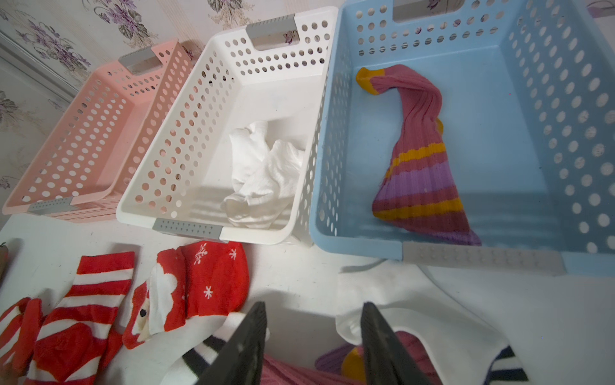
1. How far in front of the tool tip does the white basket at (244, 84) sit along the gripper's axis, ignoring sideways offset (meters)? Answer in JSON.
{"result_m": 0.379}
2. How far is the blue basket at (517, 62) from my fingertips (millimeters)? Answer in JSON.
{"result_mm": 342}
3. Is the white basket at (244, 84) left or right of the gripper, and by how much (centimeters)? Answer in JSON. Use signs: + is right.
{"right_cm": -12.5}
